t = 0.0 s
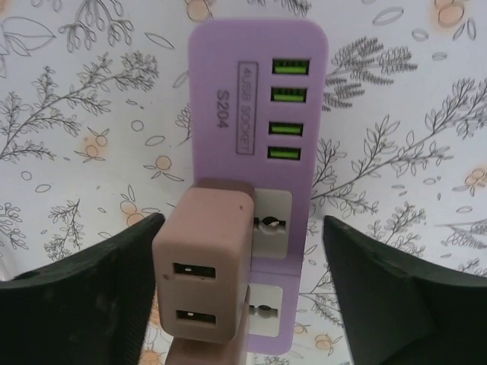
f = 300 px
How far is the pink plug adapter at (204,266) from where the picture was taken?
8.4 cm

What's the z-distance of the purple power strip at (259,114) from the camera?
11.3 cm

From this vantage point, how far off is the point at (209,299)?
8.8 cm

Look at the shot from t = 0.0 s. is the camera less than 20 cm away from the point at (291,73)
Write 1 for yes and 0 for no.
1

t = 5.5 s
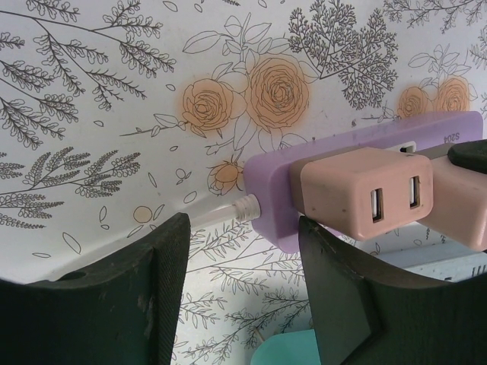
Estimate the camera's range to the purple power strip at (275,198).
14.3 cm

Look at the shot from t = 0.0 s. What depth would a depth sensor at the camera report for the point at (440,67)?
12.3 cm

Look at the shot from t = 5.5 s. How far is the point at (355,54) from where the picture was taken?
18.2 cm

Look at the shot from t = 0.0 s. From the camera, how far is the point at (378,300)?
8.7 cm

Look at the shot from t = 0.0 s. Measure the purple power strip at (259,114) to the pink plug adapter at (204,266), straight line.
6.0 cm

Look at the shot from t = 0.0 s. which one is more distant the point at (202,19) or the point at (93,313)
The point at (202,19)

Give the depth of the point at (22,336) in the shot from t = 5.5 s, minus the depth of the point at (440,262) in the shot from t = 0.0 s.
-11.3 cm

